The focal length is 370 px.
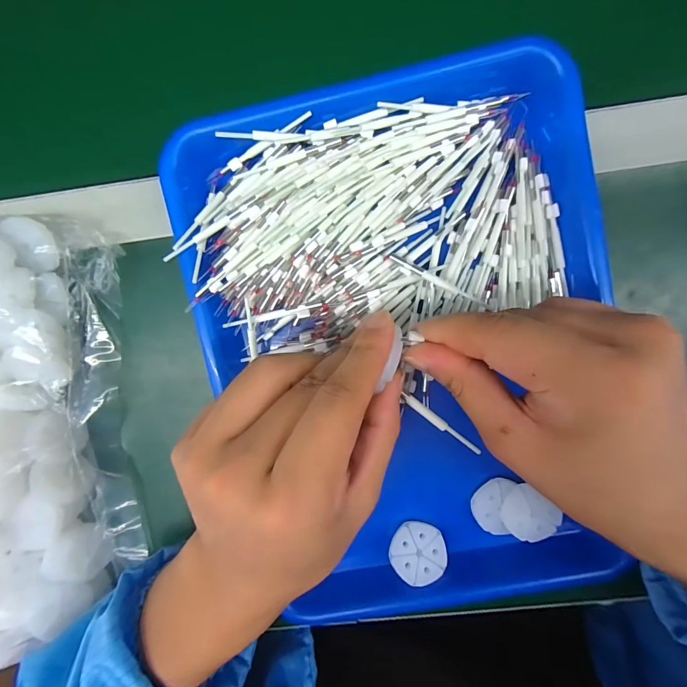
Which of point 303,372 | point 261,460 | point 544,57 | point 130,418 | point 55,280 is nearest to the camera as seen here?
point 261,460

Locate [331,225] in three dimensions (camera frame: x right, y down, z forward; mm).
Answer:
(-7, -73, 231)

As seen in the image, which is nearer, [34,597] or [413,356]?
[413,356]

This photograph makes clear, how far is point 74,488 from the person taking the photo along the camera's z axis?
9.90 inches

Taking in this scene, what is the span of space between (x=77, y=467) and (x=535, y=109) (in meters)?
0.38

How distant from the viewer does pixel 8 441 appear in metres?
0.23

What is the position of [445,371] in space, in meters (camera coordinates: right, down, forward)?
(0.048, 0.013, 0.172)

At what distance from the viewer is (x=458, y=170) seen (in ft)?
0.75

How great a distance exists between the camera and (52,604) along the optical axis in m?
0.25

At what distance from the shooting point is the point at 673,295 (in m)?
0.24

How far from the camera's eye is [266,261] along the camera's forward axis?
0.743 ft

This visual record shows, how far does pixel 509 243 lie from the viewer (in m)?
0.23

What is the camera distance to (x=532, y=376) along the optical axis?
0.14 meters

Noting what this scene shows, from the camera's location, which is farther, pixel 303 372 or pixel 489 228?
pixel 489 228

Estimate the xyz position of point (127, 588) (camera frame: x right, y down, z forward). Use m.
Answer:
(-0.124, 0.141, 0.212)

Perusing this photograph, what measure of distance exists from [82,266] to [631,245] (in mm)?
364

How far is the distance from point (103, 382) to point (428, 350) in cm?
22.3

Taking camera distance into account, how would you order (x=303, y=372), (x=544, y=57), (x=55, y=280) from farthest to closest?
(x=55, y=280) → (x=544, y=57) → (x=303, y=372)

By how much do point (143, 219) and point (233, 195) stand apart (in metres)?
0.09

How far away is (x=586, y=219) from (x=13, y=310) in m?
0.35

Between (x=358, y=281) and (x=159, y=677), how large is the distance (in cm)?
23.9

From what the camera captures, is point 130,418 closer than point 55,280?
No

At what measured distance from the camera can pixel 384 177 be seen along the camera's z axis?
229 millimetres
